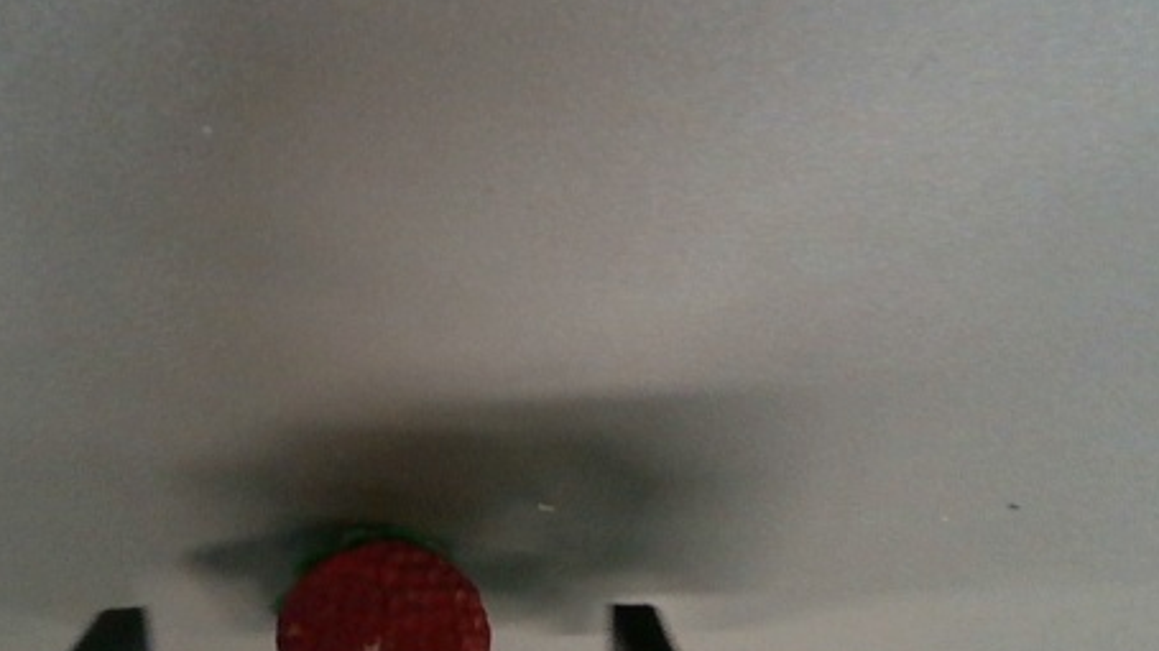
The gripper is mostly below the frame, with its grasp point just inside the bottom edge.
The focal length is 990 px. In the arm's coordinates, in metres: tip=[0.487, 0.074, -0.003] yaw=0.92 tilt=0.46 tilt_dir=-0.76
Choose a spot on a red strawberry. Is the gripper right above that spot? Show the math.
Red strawberry: pixel (384, 626)
Spot straight below the gripper: (380, 639)
Error right in the image: about 0.003 m
Error up in the image: about 0.022 m
Image right, in the arm's axes = (cos(yaw), sin(yaw)) = (cos(0.92), sin(0.92)) = (0.606, 0.796)
Image up, in the arm's axes = (-sin(yaw), cos(yaw)) = (-0.796, 0.606)
Move = error right * image right + error up * image up = 0.003 * (0.606, 0.796) + 0.022 * (-0.796, 0.606) = (-0.016, 0.016) m
Goal = tip + move = (0.487, 0.074) + (-0.016, 0.016) = (0.471, 0.090) m
Distance to move = sqrt((-0.016)^2 + 0.016^2) = 0.023 m
Lined up (within 0.02 m)? 0.023 >= 0.02, so no
